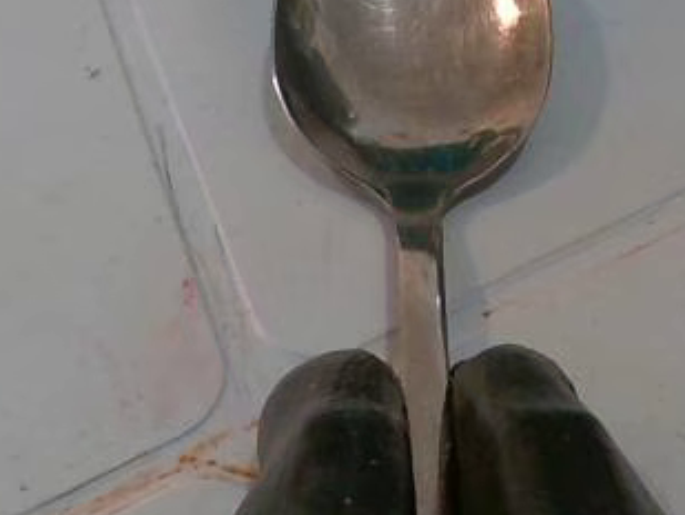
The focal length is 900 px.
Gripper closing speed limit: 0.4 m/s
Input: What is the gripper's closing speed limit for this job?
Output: 0.4 m/s
Input: Checking: how far is the spot at (240, 247) from my camera right now?
Output: 125 mm
Input: How distant is the spoon at (415, 5) from the spot at (185, 493)?
Output: 73 mm
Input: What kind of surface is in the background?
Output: A pale, stained surface with grooves
Input: Please tell me the depth of the spot at (185, 493) as seen from the camera.
Output: 106 mm
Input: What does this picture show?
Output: A shiny metal spoon lies on a pale, stained surface, with its handle between two dark gripper fingers.
Input: What depth does the camera see the spoon at (415, 5) at?
Output: 127 mm
